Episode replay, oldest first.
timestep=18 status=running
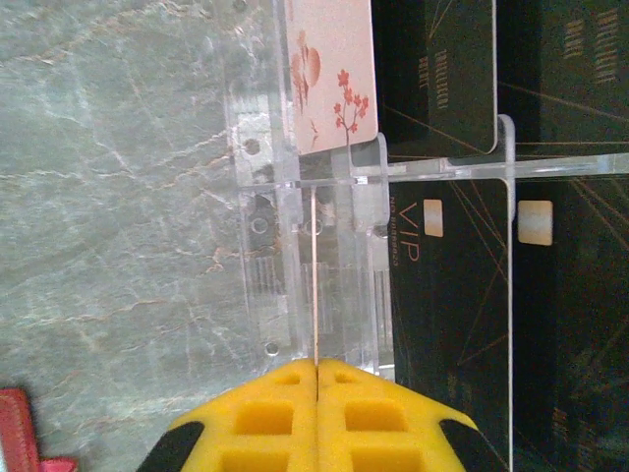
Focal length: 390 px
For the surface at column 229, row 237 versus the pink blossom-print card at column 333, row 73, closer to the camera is the pink blossom-print card at column 333, row 73.
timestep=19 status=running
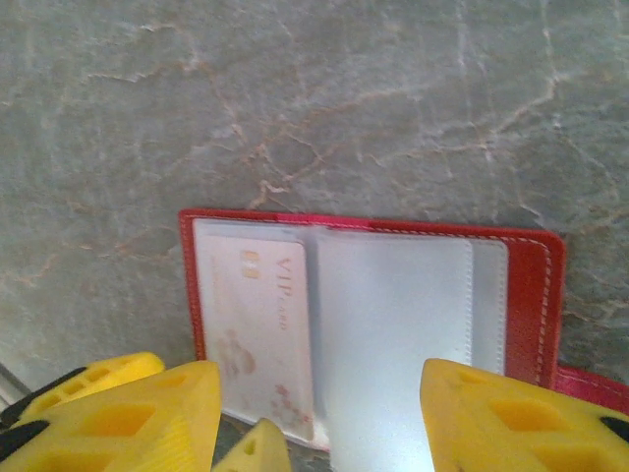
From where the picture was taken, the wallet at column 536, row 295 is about 11.3 cm away.
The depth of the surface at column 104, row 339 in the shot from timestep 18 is 18.8 cm.
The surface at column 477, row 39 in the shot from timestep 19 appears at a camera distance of 10.9 cm.
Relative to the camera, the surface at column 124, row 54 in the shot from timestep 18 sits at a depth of 17.0 cm.
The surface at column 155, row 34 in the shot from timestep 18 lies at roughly 16.9 cm from the camera.
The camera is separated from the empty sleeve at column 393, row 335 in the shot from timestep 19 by 13.6 cm.
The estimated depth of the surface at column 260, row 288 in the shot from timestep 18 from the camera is 18.8 cm.
